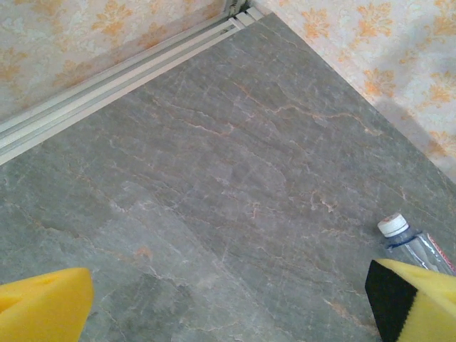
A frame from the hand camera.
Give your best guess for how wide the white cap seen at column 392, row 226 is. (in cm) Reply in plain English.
To grasp the white cap seen at column 392, row 226, the gripper must open about 2.3 cm.
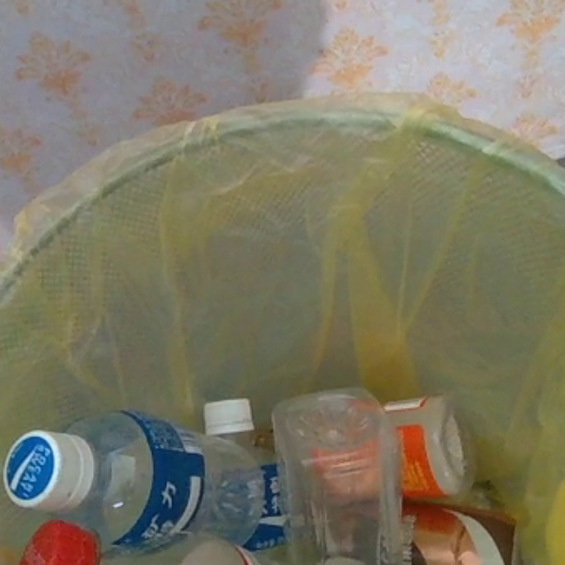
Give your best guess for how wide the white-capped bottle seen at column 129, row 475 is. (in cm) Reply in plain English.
To grasp the white-capped bottle seen at column 129, row 475, the gripper must open about 6.0 cm.
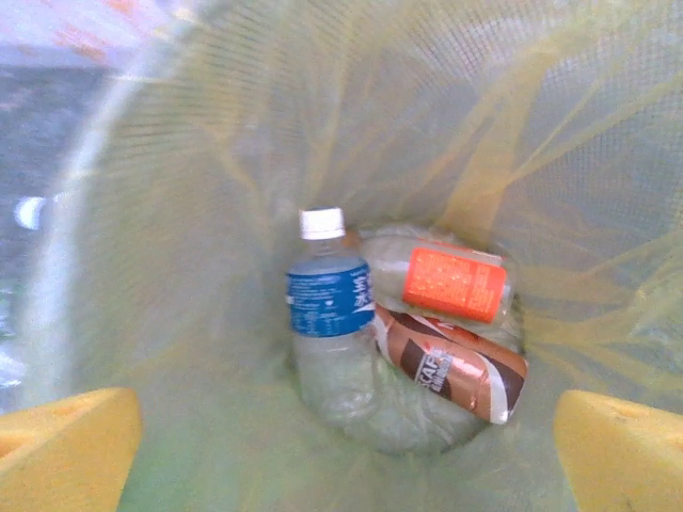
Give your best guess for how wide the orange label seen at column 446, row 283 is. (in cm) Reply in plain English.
To grasp the orange label seen at column 446, row 283, the gripper must open about 4.7 cm.
